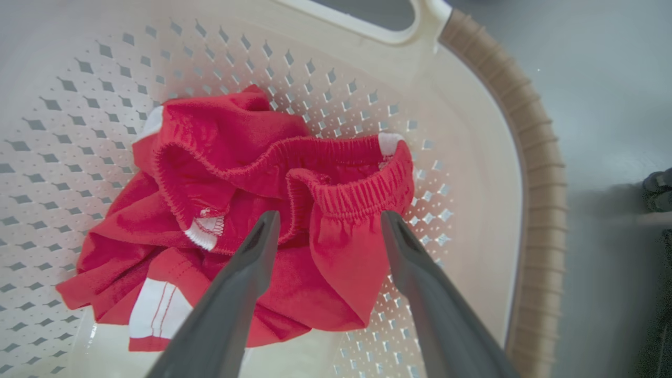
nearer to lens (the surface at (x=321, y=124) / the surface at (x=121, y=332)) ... The surface at (x=321, y=124).
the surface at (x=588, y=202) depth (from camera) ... 26 centimetres.
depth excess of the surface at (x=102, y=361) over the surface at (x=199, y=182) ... 4 centimetres.
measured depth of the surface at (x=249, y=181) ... 16 centimetres.
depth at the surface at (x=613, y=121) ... 27 centimetres.
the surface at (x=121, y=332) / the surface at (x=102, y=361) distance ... 3 centimetres.
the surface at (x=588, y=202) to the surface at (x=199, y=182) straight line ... 37 centimetres.
